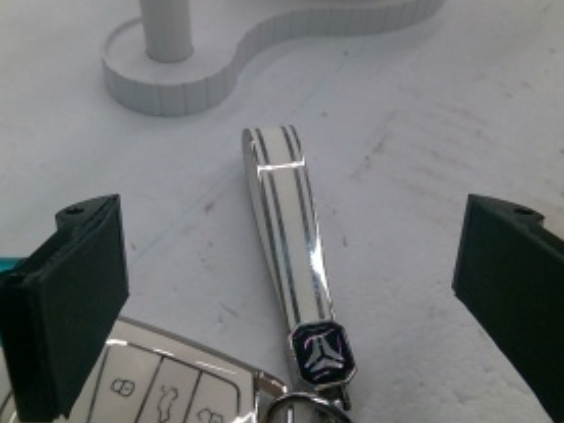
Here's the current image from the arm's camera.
Quick one: the spot at <27, 272> or the car key fob at <156, 405>, which is farther out from the camera? The more distant is the car key fob at <156, 405>.
closest to cam between the spot at <101, 19> and the spot at <272, 244>? I'd say the spot at <272, 244>.
How far off is the spot at <413, 409> from whoever took this picture? 12.2 cm or so.
Compute the depth difference, the spot at <225, 201> minus the spot at <135, 419>. Just about 6.4 cm.
How far back from the lens is the spot at <37, 25>? I'd say 21.5 cm.
What is the Euclidean distance between the car key fob at <156, 405> and the spot at <135, 419>? Approximately 0.5 cm.
Find the distance between the spot at <101, 19> and the spot at <37, 25>. About 3.1 cm apart.
